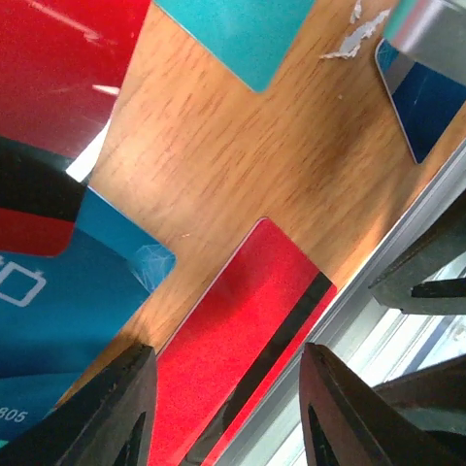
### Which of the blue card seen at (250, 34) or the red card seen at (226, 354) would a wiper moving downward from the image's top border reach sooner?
The blue card.

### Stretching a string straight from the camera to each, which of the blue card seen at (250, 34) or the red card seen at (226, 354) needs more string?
The red card.

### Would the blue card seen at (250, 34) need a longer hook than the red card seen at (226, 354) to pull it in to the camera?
No.

